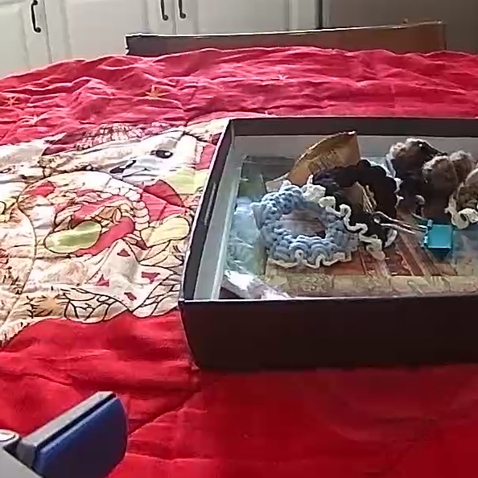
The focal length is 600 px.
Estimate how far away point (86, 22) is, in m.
1.746
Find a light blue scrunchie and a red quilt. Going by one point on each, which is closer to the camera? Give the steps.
Light blue scrunchie: at (339, 242), depth ≈ 33.2 cm
Red quilt: at (317, 464), depth ≈ 23.2 cm
Comparison: 23.2 < 33.2
Closer: red quilt
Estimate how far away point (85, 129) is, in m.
0.511
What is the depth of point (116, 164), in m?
0.456
